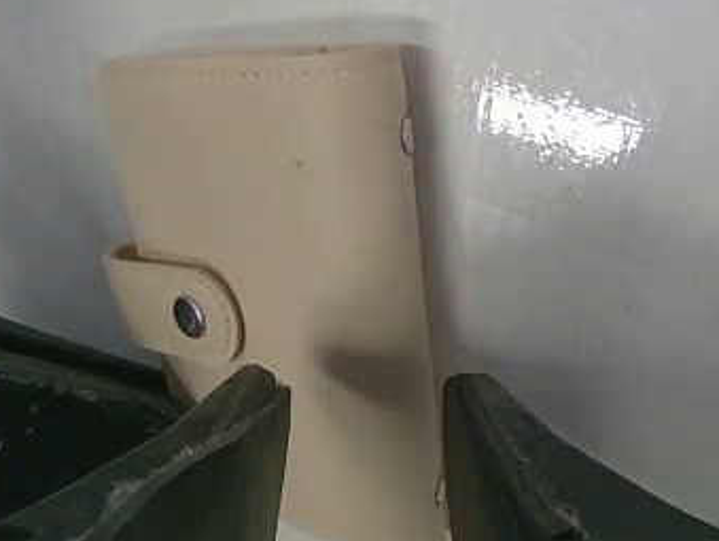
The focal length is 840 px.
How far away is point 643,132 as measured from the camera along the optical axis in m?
0.125

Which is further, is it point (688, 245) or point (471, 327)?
point (471, 327)

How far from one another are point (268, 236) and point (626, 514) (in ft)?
0.291

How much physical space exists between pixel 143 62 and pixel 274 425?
7.5 cm

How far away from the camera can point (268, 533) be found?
0.426ft

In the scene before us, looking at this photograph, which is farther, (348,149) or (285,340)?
(285,340)

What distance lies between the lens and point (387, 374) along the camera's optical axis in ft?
0.498

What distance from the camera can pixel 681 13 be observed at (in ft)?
0.384

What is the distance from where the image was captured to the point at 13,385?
0.553ft

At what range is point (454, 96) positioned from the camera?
141 millimetres

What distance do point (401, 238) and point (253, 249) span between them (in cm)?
3.0

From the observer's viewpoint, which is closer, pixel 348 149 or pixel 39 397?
pixel 348 149

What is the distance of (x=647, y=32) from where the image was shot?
4.74 inches

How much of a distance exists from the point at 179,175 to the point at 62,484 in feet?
0.237

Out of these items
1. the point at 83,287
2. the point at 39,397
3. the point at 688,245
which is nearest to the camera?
the point at 688,245

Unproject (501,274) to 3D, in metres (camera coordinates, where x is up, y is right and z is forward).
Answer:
(-0.001, 0.025, 0.147)

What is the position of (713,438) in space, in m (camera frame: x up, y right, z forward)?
(-0.028, 0.059, 0.136)

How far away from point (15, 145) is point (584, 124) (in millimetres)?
155

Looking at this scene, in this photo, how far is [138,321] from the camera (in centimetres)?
18.7

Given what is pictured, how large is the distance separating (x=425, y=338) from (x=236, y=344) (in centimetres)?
3.9

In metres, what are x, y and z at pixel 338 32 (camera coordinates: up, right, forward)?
(0.043, -0.004, 0.150)

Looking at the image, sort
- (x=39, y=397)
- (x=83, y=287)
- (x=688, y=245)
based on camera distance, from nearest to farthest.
(x=688, y=245) < (x=39, y=397) < (x=83, y=287)

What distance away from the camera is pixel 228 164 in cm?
15.3
